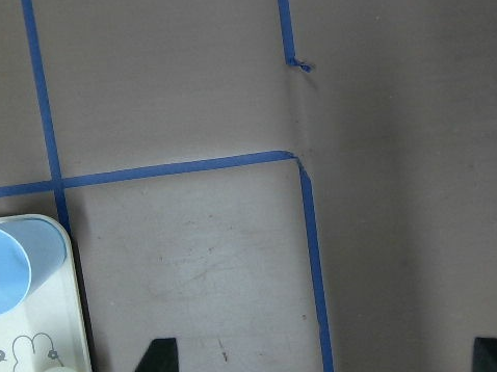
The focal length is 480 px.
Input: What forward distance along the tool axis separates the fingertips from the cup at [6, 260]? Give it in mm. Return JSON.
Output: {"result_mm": 297}
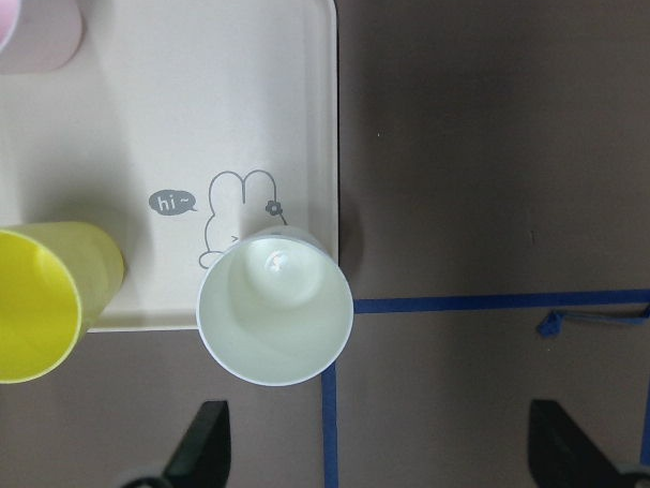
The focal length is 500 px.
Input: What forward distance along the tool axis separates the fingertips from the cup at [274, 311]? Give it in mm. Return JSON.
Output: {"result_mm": 163}
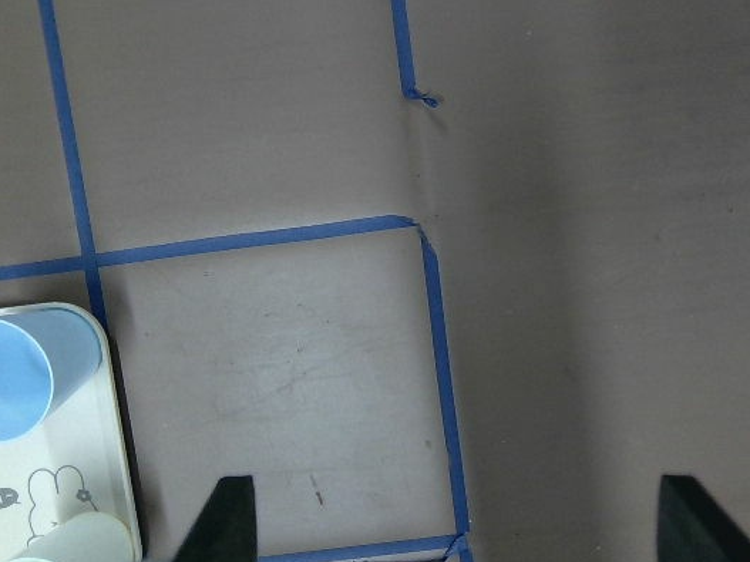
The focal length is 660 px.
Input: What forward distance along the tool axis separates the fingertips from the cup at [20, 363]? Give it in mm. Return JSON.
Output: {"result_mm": 297}
